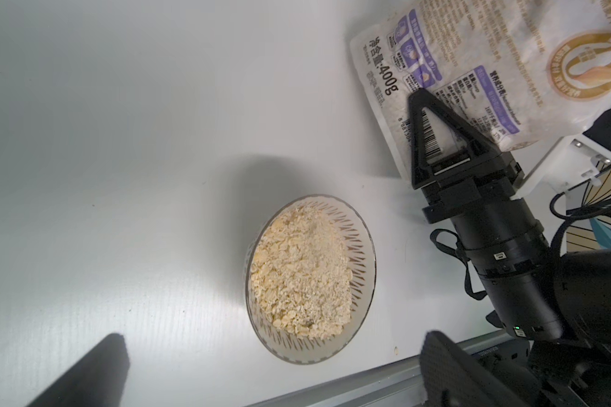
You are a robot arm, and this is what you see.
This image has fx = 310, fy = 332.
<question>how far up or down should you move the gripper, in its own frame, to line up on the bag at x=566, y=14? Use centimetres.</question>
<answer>Up: 8.2cm.</answer>
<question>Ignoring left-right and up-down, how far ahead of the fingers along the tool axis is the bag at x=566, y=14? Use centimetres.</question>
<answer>16.4cm.</answer>
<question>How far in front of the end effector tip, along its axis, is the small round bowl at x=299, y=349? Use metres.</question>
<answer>0.084m.</answer>
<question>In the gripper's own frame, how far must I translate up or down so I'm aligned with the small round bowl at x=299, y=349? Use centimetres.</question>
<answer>Down: 12.4cm.</answer>
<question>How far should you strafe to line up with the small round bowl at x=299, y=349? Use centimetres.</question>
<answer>Right: 2.0cm.</answer>
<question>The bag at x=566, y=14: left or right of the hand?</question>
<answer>Right.</answer>
